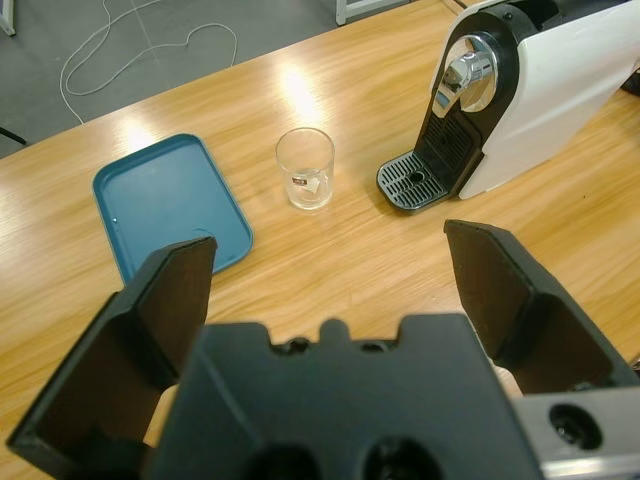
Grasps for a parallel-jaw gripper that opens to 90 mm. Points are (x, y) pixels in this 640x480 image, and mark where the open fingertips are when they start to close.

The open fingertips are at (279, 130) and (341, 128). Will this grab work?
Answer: No

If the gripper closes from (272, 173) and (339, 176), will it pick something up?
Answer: Yes

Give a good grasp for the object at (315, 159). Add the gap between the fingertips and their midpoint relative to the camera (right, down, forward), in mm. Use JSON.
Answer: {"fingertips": [[271, 167], [341, 160]], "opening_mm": 90, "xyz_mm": [-26, -122, 383]}

